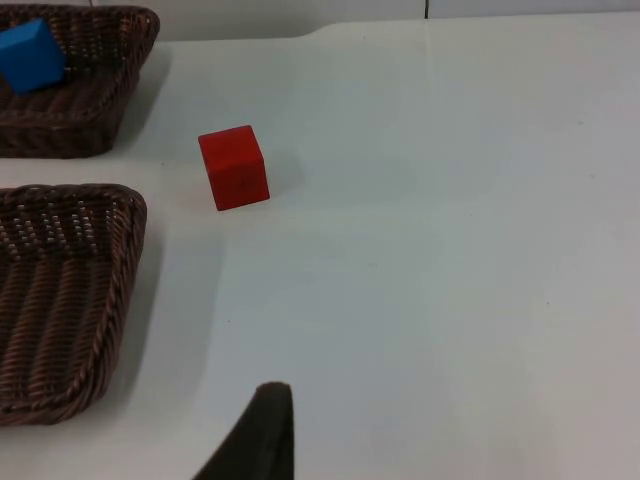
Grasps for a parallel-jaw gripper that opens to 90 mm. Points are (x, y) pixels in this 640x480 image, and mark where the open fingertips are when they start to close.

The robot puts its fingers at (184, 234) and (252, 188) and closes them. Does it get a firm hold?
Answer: No

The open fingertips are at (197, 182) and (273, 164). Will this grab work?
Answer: Yes

